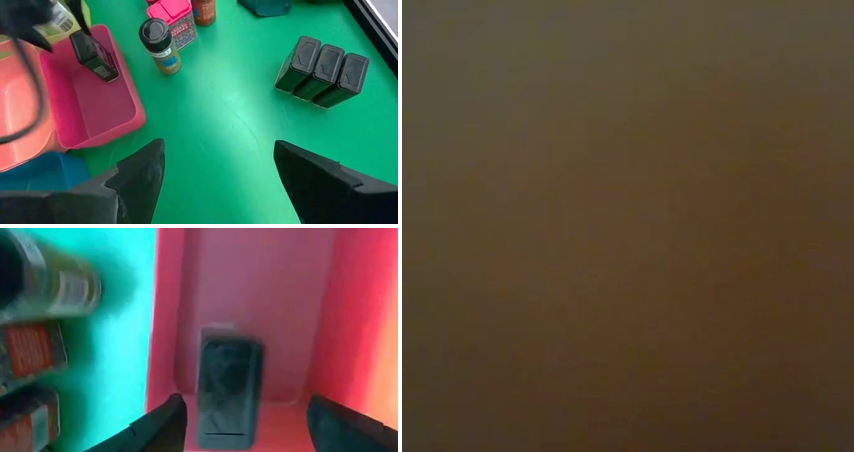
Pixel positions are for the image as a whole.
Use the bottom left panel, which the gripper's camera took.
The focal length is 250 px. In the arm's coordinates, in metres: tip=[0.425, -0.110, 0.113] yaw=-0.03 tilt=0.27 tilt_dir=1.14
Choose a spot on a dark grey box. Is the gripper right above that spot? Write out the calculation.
Dark grey box: at (228, 396)
Going straight down, the gripper lands at: (239, 398)
Error right in the image ≈ -0.005 m
Error up in the image ≈ 0.001 m
Image right, in the arm's axes = (cos(yaw), sin(yaw)) = (cos(-0.03), sin(-0.03)) = (1.000, -0.030)
Image up, in the arm's axes = (-sin(yaw), cos(yaw)) = (0.030, 1.000)
Move = error right × image right + error up × image up = -0.005 × (1.000, -0.030) + 0.001 × (0.030, 1.000) = (-0.005, 0.001) m
Goal = tip + move = (0.425, -0.110) + (-0.005, 0.001) = (0.420, -0.109) m
Distance to move = √((-0.005)² + 0.001²) = 0.005 m
Lined up (within 0.02 m)? 0.005 < 0.02, so yes
